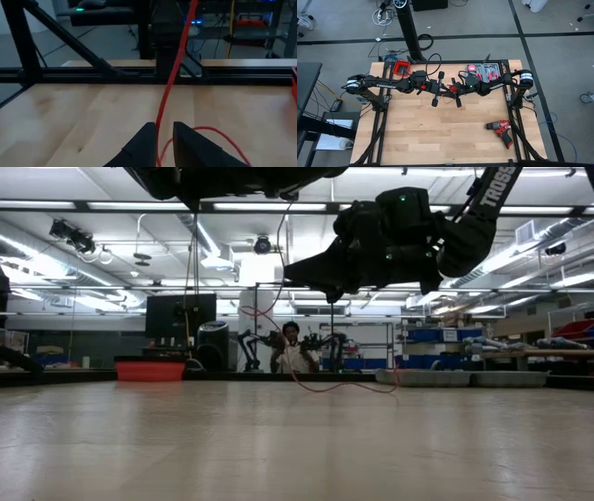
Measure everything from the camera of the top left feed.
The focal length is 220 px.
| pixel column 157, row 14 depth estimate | 44.9 centimeters. |
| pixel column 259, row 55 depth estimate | 270.1 centimeters. |
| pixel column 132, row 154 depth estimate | 6.7 centimeters. |
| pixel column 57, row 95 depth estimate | 50.0 centimeters. |
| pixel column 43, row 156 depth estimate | 31.4 centimeters. |
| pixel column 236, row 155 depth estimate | 29.6 centimeters. |
